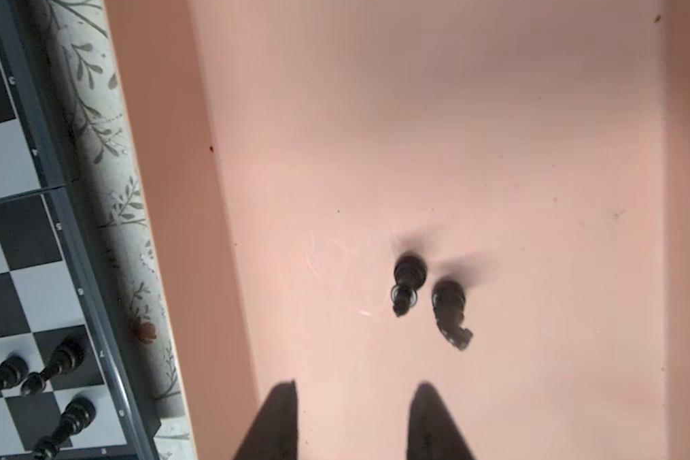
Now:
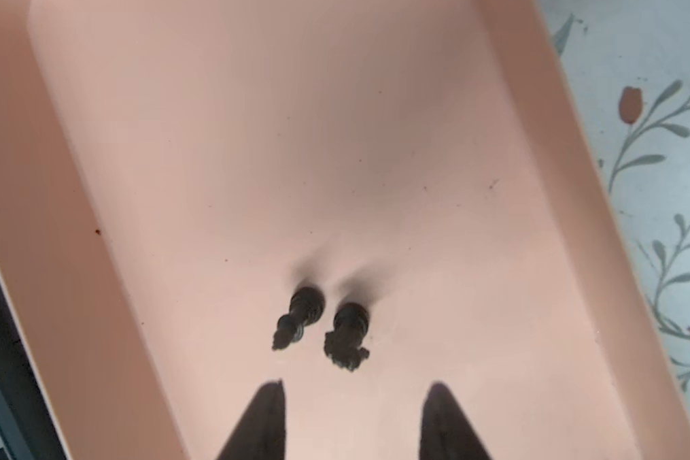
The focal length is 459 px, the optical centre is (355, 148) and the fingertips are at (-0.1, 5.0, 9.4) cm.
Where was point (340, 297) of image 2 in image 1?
[442, 274]
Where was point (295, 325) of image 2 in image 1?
[409, 294]
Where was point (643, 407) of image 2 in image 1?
[686, 431]
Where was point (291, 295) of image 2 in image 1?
[396, 260]
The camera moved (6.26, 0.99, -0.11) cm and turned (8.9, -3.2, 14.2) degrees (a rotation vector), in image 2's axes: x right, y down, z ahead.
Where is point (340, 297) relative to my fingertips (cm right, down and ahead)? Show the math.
Same point in image 1: (442, 274)
Lens distortion: small
With the camera's turn undone = (442, 274) rotated by (-8.9, 3.2, -14.2) degrees = (514, 326)
Parallax in x = 514 − 340 = 174 px
Pixels from centre = 514 − 355 = 159 px
Depth = (focal length × move right − pixels from centre × move ahead) ÷ parallax = (459 × 6.26 − 159 × (-0.11)) ÷ 174 = (2873.34 − (-17.49)) ÷ 174 = 2890.83 ÷ 174 = 16.6 cm
Right of the camera ≈ -0.5 cm
Down from the camera ≈ 5.1 cm
Offset = (right, down, depth) − fingertips = (-0.5, 5.1, 16.6) − (-0.1, 5.0, 9.4) = (-0.4, 0.1, 7.2) cm
Between the fingers? no
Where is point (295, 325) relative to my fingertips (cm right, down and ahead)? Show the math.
Same point in image 1: (409, 294)
Lens distortion: small
With the camera's turn undone = (409, 294) rotated by (-8.9, 3.2, -14.2) degrees = (485, 356)
Parallax in x = 485 − 295 = 190 px
Pixels from centre = 485 − 355 = 130 px
Depth = (focal length × move right − pixels from centre × move ahead) ÷ parallax = (459 × 6.26 − 130 × (-0.11)) ÷ 190 = (2873.34 − (-14.3)) ÷ 190 = 2887.64 ÷ 190 = 15.2 cm
Right of the camera ≈ -2.0 cm
Down from the camera ≈ 5.5 cm
Offset = (right, down, depth) − fingertips = (-2.0, 5.5, 15.2) − (-0.1, 5.0, 9.4) = (-1.9, 0.5, 5.8) cm
Between the fingers? no
